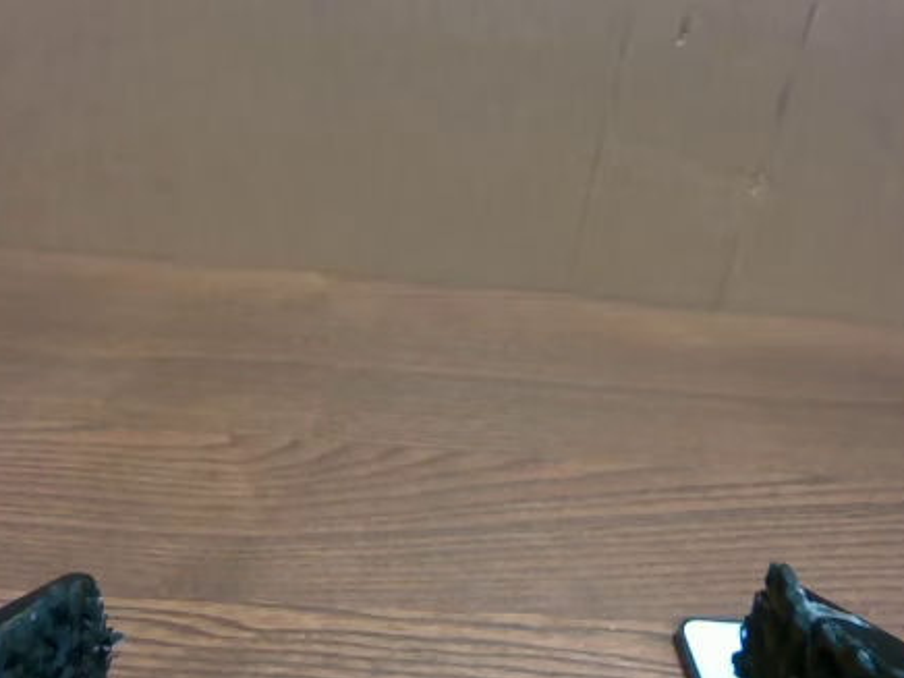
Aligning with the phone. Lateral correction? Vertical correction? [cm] It needs 12.1cm right and 16.4cm down.
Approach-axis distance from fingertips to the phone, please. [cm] Around 14.7cm to go.
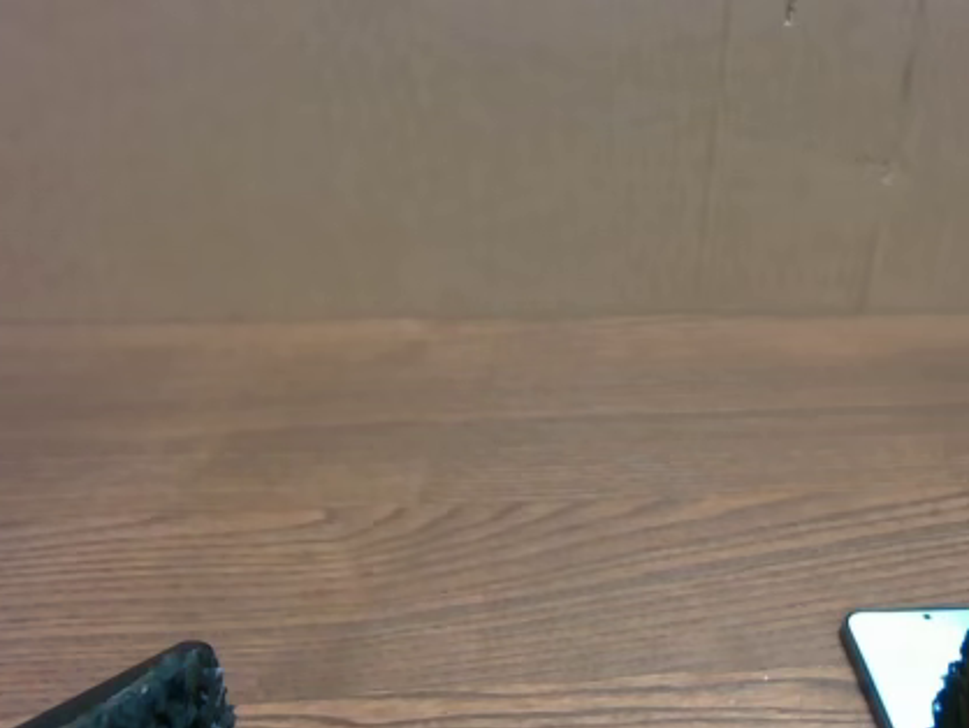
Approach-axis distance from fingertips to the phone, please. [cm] Around 17.2cm to go.
